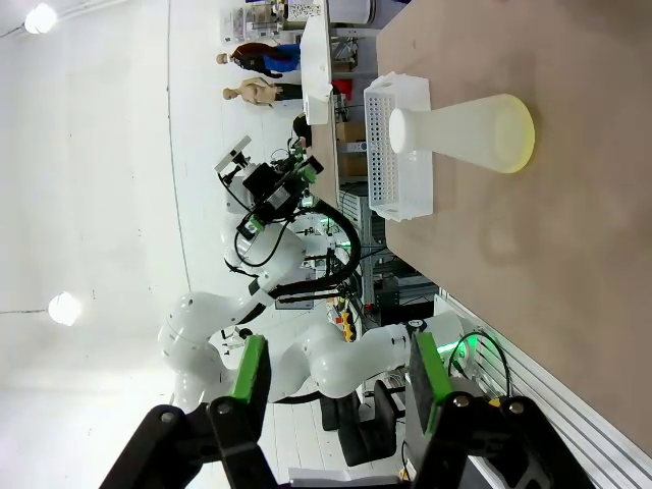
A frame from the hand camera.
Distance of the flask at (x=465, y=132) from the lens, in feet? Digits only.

1.2

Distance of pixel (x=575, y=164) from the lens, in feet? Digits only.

1.1

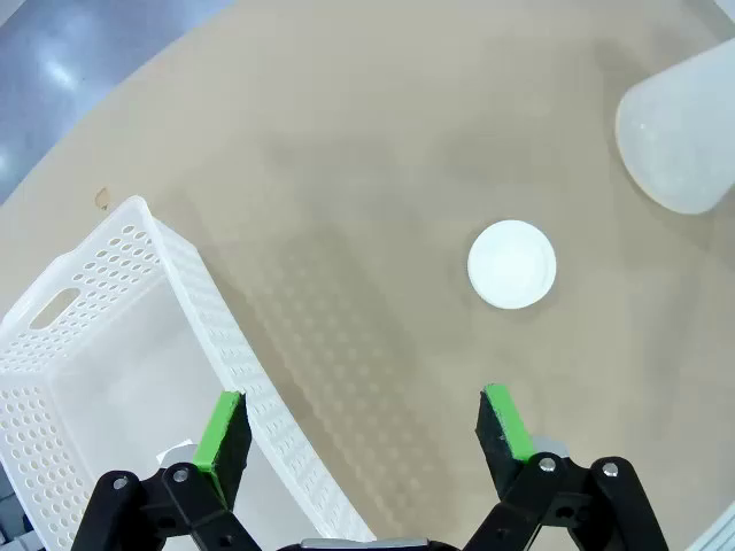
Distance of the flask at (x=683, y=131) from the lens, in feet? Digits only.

0.6

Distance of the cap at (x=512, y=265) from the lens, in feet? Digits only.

0.8

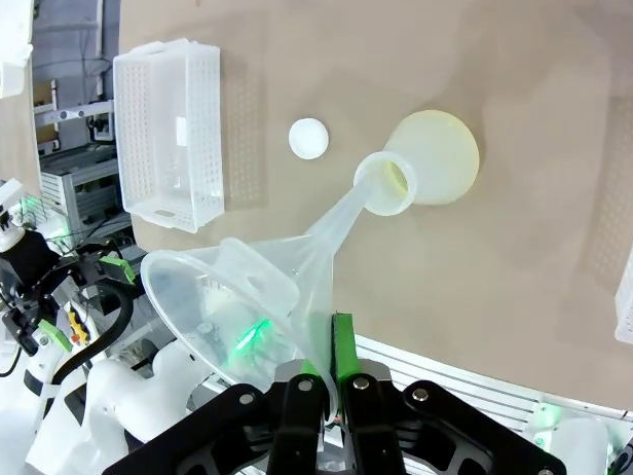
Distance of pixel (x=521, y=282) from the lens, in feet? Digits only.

1.3

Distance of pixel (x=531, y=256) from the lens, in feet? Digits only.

1.2

